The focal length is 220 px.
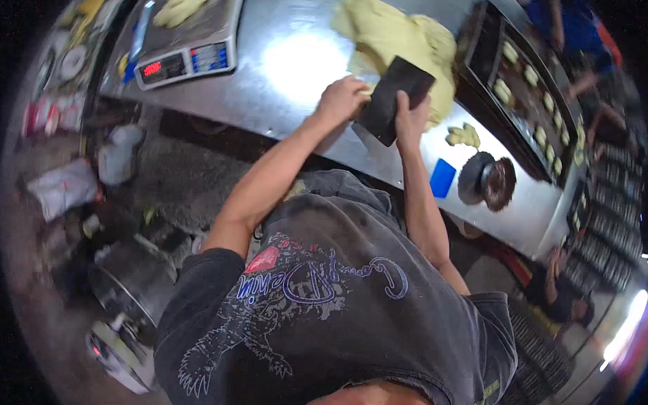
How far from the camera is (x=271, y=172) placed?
329 millimetres

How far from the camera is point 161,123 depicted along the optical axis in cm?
114.3

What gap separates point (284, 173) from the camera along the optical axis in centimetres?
34.6

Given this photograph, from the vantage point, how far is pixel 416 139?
15.06 inches

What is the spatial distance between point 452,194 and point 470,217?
0.155 m

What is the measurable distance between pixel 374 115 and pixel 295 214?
0.987 feet

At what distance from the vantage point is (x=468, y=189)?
64.6 cm

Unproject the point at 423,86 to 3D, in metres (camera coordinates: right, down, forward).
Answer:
(0.216, -0.254, 0.381)

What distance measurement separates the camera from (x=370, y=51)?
1.492ft

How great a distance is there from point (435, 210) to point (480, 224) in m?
0.546

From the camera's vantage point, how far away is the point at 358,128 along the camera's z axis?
1.818ft

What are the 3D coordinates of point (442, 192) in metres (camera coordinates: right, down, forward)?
(0.403, -0.034, 0.649)

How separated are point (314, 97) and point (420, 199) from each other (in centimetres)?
37.2

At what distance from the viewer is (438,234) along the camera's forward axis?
1.193 feet

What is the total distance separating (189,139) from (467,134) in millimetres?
1554

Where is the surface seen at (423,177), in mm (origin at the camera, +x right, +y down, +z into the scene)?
(194, -50, 387)

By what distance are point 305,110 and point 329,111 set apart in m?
0.195

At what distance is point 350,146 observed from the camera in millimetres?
579
